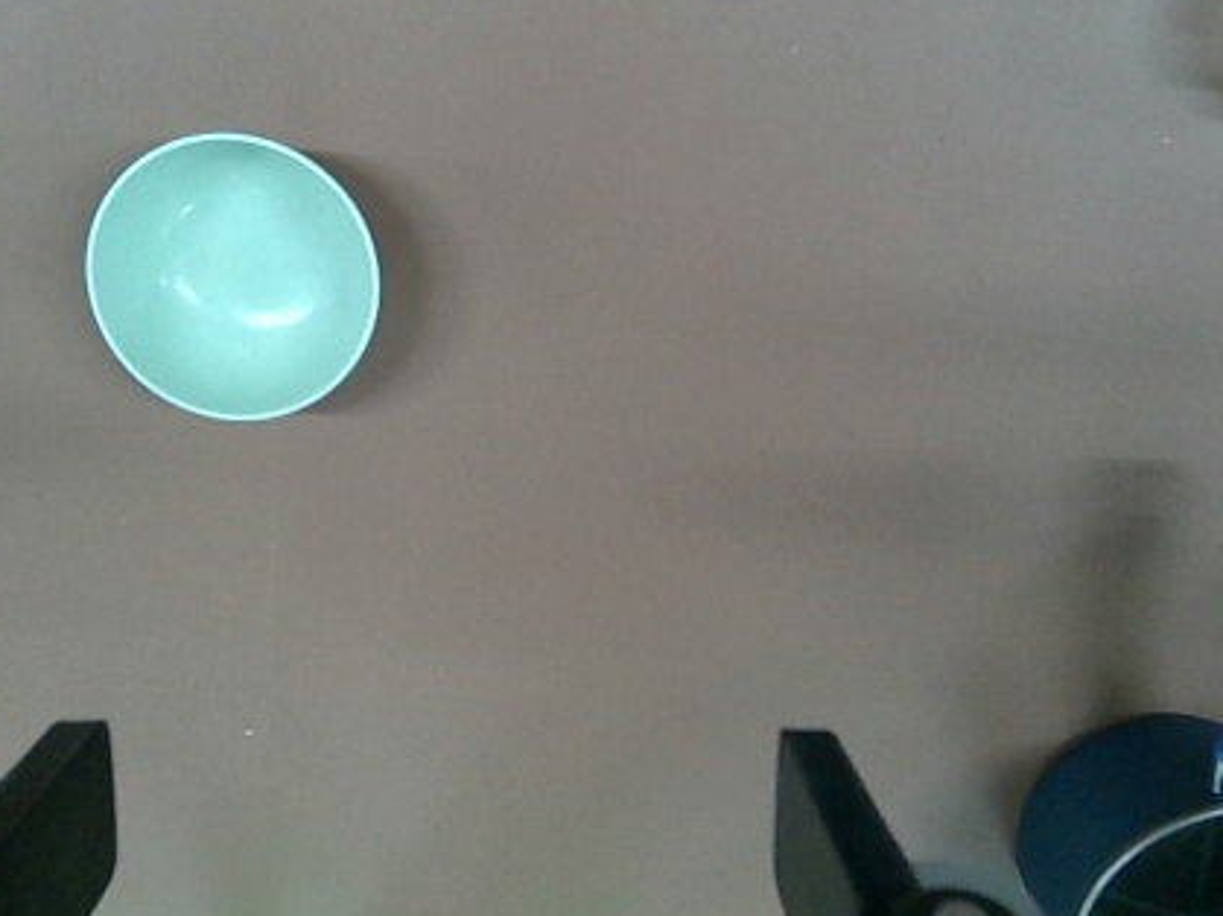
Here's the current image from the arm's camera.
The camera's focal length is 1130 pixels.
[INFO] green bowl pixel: <229, 275>
